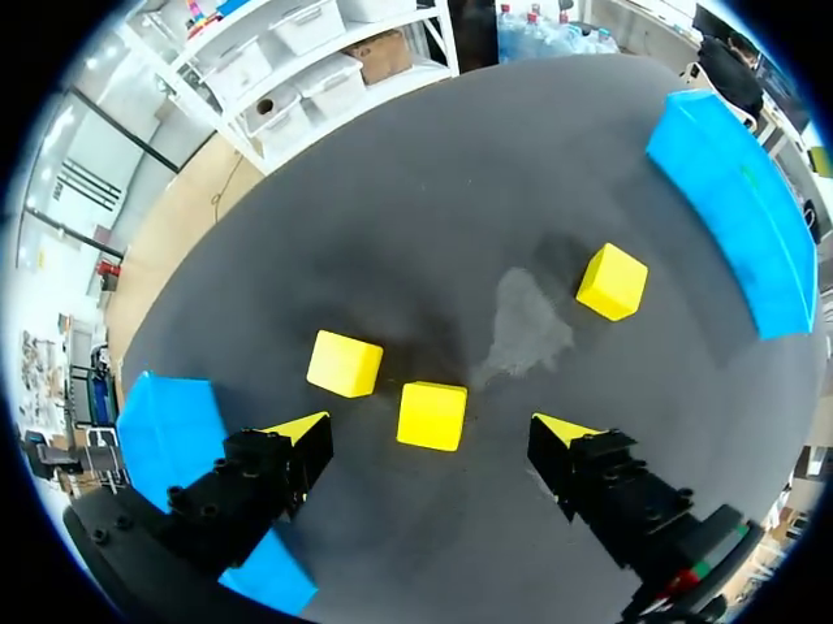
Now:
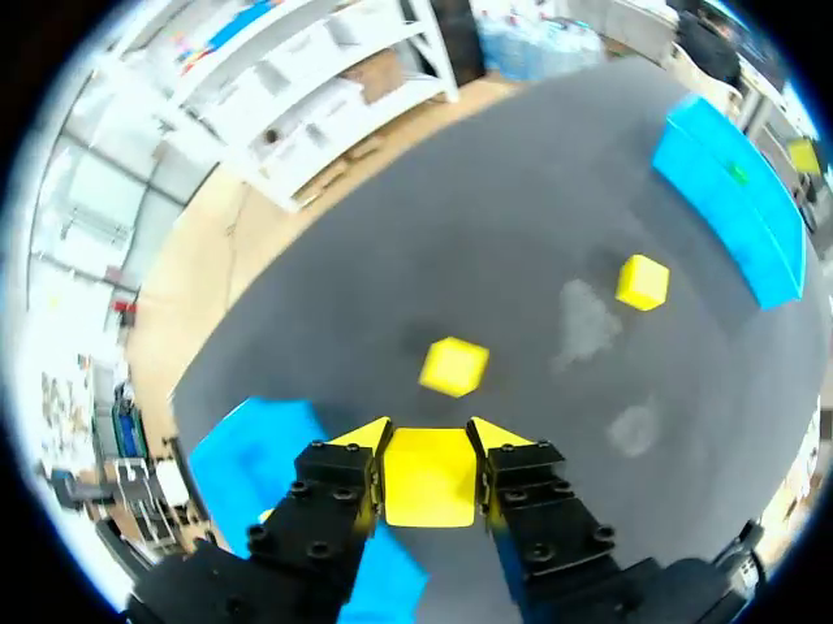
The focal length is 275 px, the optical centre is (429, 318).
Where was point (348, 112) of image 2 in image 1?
[345, 89]
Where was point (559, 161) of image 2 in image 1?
[525, 134]
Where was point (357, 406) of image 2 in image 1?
[256, 389]
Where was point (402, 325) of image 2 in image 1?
[306, 305]
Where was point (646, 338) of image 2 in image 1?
[609, 358]
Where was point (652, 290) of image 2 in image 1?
[622, 293]
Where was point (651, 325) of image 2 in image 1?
[614, 339]
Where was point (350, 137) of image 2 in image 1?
[344, 114]
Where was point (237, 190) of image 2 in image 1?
[230, 159]
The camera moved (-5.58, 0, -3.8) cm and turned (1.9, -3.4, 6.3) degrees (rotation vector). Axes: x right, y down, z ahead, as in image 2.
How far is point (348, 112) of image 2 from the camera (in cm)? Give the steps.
Match in image 1: (345, 89)
Lens distortion: too large to triangulate
Depth ≈ 98.4 cm
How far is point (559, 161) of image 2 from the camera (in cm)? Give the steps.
Match in image 1: (525, 134)
Lens distortion: too large to triangulate
Depth ≈ 22.2 cm
